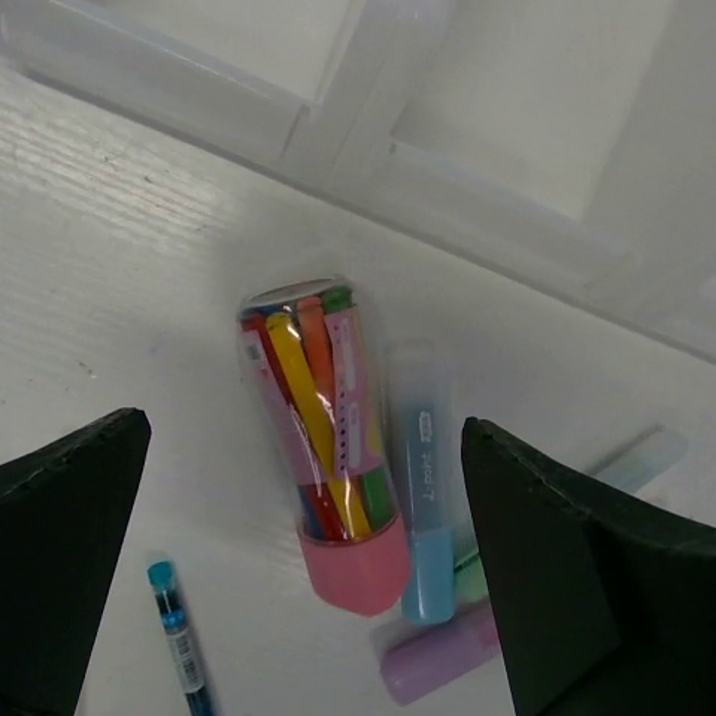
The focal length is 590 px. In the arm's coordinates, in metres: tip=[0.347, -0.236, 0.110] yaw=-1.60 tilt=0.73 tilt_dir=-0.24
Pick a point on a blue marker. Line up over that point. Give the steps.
Blue marker: at (418, 403)
Spot straight below the gripper: (278, 387)
Offset right in the image: about 0.060 m
Offset up in the image: about -0.015 m
Image right, in the arm's axes = (cos(yaw), sin(yaw)) = (cos(-1.60), sin(-1.60)) = (-0.029, -1.000)
Image up, in the arm's axes = (-sin(yaw), cos(yaw)) = (1.000, -0.029)
Move = offset right * image right + offset up * image up = 0.060 * (-0.029, -1.000) + (-0.015) * (1.000, -0.029) = (-0.017, -0.060) m
New position = tip + move = (0.347, -0.236) + (-0.017, -0.060) = (0.330, -0.296) m
Length of the move = sqrt((-0.017)^2 + (-0.060)^2) = 0.062 m
Lined up before moving (within 0.02 m)? 0.062 >= 0.02, so no
